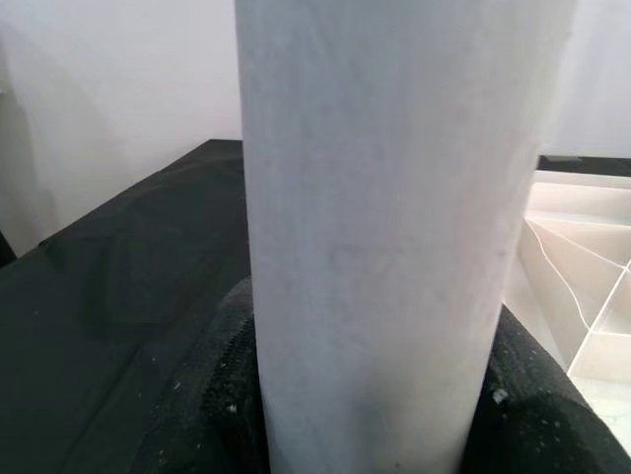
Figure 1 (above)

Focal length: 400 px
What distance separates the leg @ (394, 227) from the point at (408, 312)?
about 1.1 cm
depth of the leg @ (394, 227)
about 5.1 cm
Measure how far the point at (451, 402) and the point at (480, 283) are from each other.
about 1.9 cm
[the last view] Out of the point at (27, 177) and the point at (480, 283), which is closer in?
the point at (480, 283)
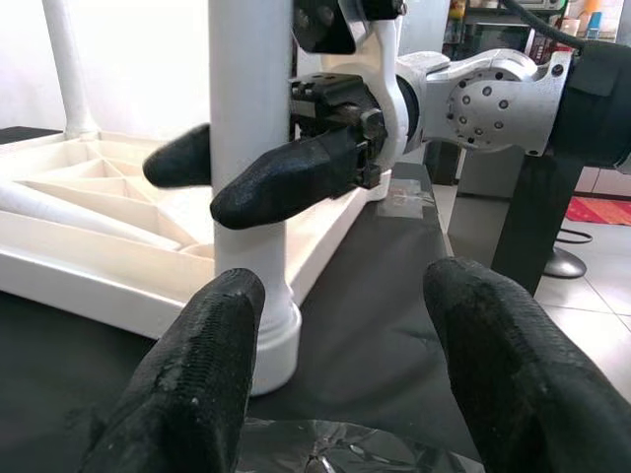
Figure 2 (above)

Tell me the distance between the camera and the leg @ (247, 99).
about 17.1 cm
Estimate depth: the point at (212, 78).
about 17.3 cm
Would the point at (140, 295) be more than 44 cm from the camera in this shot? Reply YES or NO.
NO
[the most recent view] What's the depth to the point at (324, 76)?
about 21.5 cm
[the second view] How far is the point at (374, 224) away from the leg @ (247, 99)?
about 32.3 cm
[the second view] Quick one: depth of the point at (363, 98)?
about 20.3 cm
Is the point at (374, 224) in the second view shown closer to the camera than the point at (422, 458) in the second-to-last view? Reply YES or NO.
NO
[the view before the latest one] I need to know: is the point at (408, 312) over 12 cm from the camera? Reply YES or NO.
NO
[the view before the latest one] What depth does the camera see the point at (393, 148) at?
about 4.9 cm
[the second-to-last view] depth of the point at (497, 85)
about 4.7 cm
